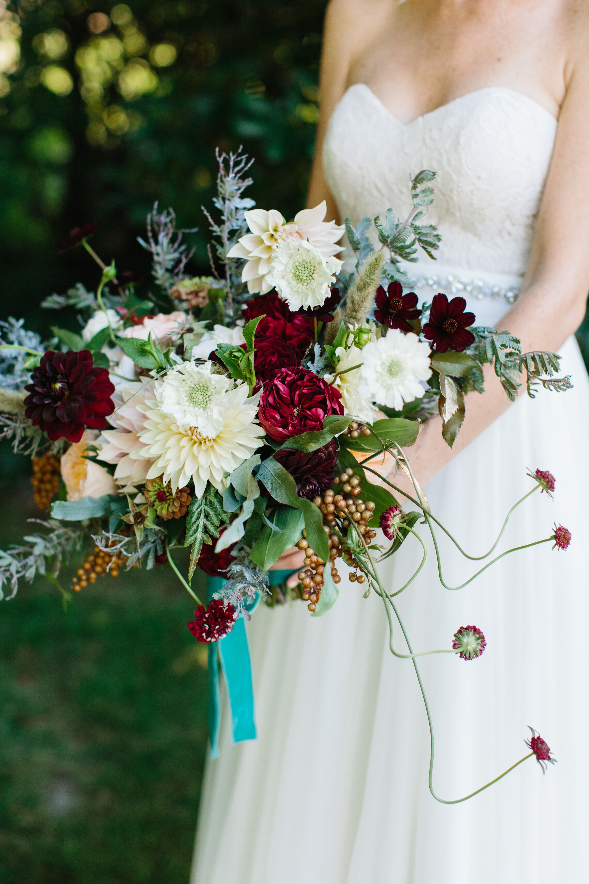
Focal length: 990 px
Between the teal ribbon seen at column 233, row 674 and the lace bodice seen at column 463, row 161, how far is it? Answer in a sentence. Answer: Taking depth into account, the lace bodice seen at column 463, row 161 and the teal ribbon seen at column 233, row 674 are 0.71m apart.
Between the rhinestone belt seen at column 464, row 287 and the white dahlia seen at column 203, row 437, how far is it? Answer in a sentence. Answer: Taking depth into account, the white dahlia seen at column 203, row 437 and the rhinestone belt seen at column 464, row 287 are 0.53m apart.
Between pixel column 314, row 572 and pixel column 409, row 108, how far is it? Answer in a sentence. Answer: Taking depth into account, pixel column 409, row 108 and pixel column 314, row 572 are 0.74m apart.
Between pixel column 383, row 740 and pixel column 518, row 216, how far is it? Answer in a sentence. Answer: Taking depth into account, pixel column 518, row 216 and pixel column 383, row 740 are 0.69m apart.
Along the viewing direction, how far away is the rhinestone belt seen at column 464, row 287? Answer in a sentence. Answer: The z-distance from the camera to the rhinestone belt seen at column 464, row 287 is 1.35m.
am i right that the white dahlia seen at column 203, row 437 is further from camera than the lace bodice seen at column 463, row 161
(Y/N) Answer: N.
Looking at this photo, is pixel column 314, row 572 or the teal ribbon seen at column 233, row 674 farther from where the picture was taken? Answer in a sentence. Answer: Comparing pixel column 314, row 572 with the teal ribbon seen at column 233, row 674, the object at greater depth is the teal ribbon seen at column 233, row 674.
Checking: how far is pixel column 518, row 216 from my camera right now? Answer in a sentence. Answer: Measured from the camera, pixel column 518, row 216 is 1.30m away.
